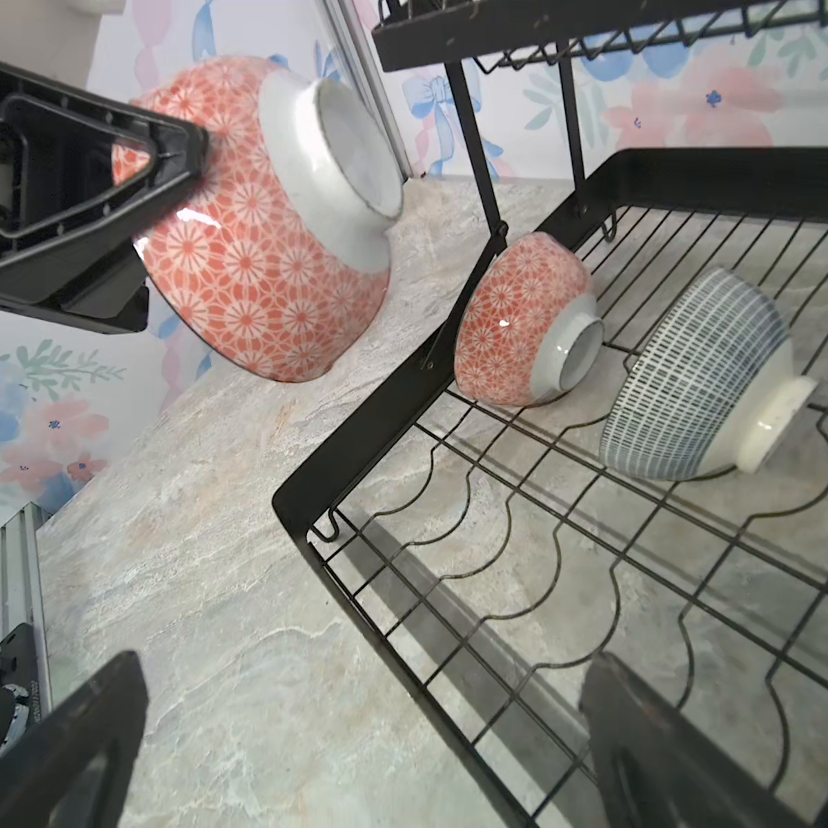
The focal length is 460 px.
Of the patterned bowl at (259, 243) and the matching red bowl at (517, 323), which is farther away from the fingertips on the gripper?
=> matching red bowl
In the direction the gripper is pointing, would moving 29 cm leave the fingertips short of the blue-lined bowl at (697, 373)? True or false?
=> False
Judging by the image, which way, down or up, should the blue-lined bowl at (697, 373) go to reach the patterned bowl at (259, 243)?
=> up
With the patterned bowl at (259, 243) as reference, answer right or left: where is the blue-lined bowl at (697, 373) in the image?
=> right
